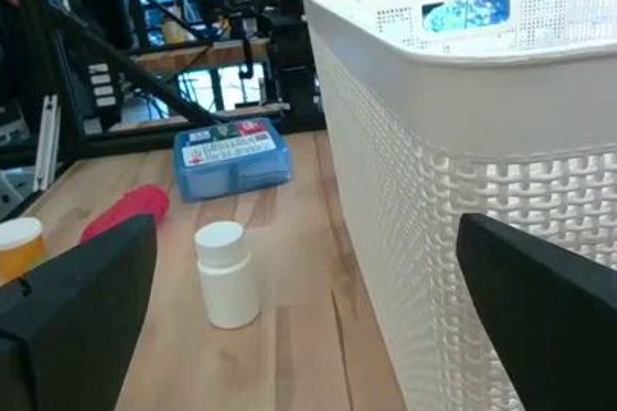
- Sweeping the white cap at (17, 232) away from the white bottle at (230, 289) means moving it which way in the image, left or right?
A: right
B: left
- B: left
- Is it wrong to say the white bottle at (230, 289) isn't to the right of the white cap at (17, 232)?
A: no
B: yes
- B: yes
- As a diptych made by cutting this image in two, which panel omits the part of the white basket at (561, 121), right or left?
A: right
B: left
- B: left
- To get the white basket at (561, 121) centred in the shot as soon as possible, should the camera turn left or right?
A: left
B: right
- B: right
